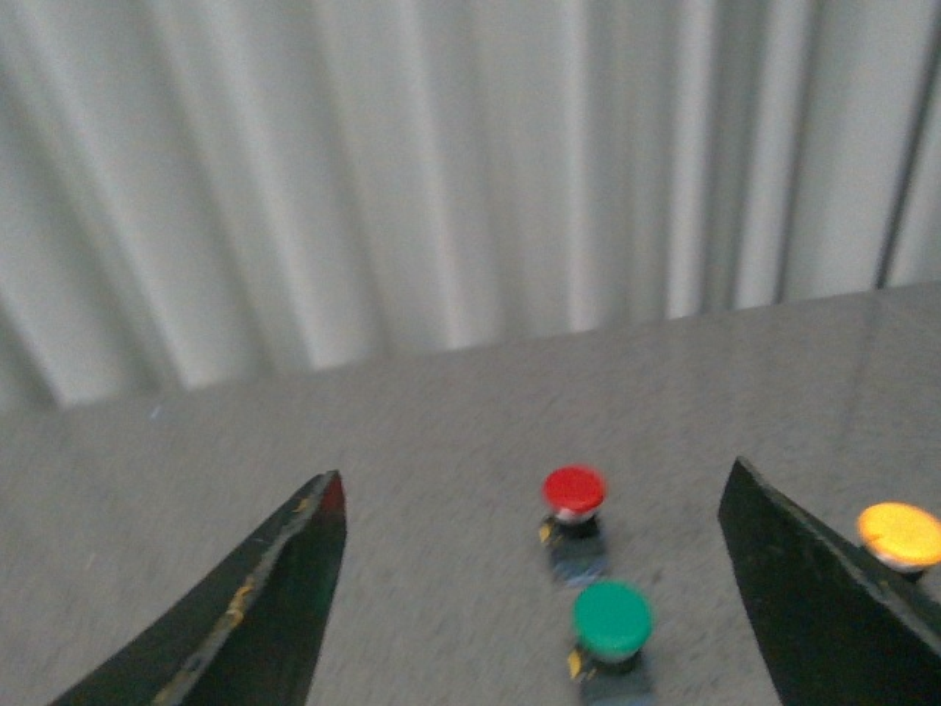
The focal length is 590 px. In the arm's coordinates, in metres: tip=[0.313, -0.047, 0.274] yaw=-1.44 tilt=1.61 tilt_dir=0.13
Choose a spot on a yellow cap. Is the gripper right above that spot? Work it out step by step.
Yellow cap: at (900, 533)
Spot straight below the gripper: below the image
Gap right in the image ≈ 0.191 m
Gap up in the image ≈ 0.140 m
Image right, in the arm's axes = (cos(yaw), sin(yaw)) = (cos(-1.44), sin(-1.44)) = (0.130, -0.991)
Image up, in the arm's axes = (-sin(yaw), cos(yaw)) = (0.991, 0.130)
Move = gap right * image right + gap up * image up = 0.191 * (0.130, -0.991) + 0.140 * (0.991, 0.130) = (0.164, -0.171) m
New position = tip + move = (0.313, -0.047) + (0.164, -0.171) = (0.477, -0.218) m
Distance to move = sqrt(0.164^2 + (-0.171)^2) = 0.237 m
Lined up (within 0.02 m)? 0.237 >= 0.02, so no
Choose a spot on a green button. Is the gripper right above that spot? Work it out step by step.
Green button: at (612, 618)
Spot straight below the gripper: below the image
Gap right in the image ≈ 0.039 m
Gap up in the image ≈ 0.109 m
Image right, in the arm's axes = (cos(yaw), sin(yaw)) = (cos(-1.44), sin(-1.44)) = (0.130, -0.991)
Image up, in the arm's axes = (-sin(yaw), cos(yaw)) = (0.991, 0.130)
Move = gap right * image right + gap up * image up = 0.039 * (0.130, -0.991) + 0.109 * (0.991, 0.130) = (0.113, -0.024) m
New position = tip + move = (0.313, -0.047) + (0.113, -0.024) = (0.426, -0.071) m
Distance to move = sqrt(0.113^2 + (-0.024)^2) = 0.116 m
Lined up (within 0.02 m)? 0.116 >= 0.02, so no
